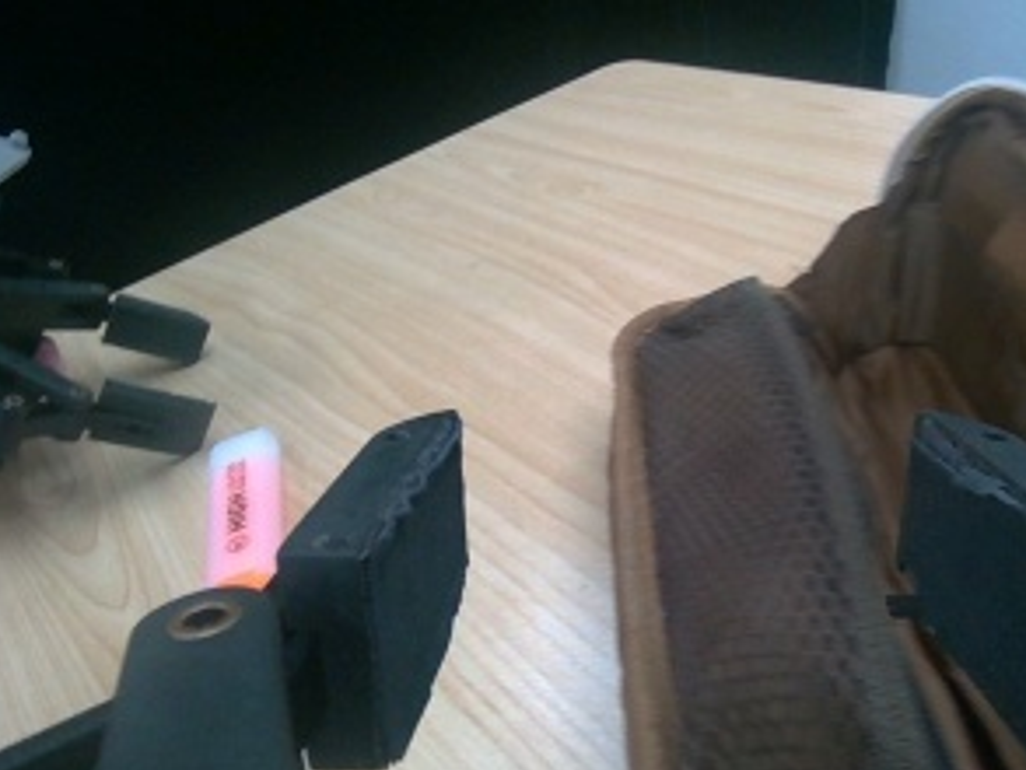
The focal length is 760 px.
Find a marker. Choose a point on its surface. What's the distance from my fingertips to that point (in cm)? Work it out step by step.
Where the fingertips would meet: at (678, 463), depth ≈ 11.2 cm
Marker: at (246, 530), depth ≈ 25.2 cm
Ahead = object depth - fingertip depth = 25.2 - 11.2 = 14.0 cm
Right of the fingertips ≈ -13.2 cm
Down from the fingertips ≈ 3.0 cm
Distance = √(ahead² + right² + down²) = √(14.0² + (-13.2)² + 3.0²) = 19.5 cm
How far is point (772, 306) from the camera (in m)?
0.22
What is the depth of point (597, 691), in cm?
20.3
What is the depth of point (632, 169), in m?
0.46
